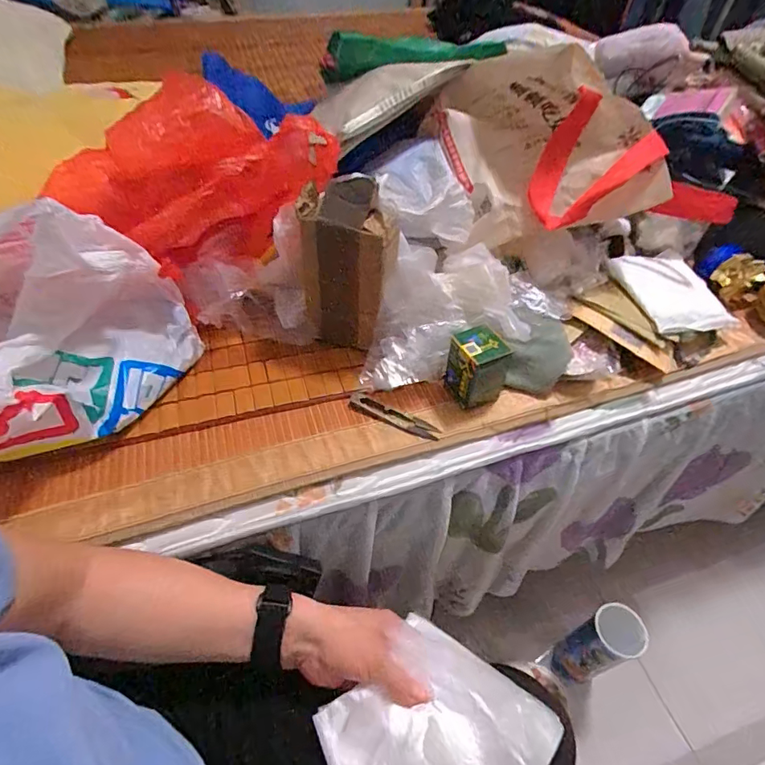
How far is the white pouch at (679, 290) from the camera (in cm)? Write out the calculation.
Edges: (607, 263), (736, 321)
Actual span: about 17.3 cm
Apparent span = sqrt((736 - 607)^2 + (321 - 263)^2) = 141 px
Focal length: about 470 px
Depth = focal length * actual span / apparent span = 470 * 17.3 / 141 = 57.7 cm
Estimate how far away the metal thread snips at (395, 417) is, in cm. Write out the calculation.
Edges: (350, 397), (439, 436)
Actual span: about 10.3 cm
Apparent span = sqrt((439 - 350)^2 + (436 - 397)^2) = 97 px
Depth = focal length * actual span / apparent span = 470 * 10.3 / 97 = 49.9 cm
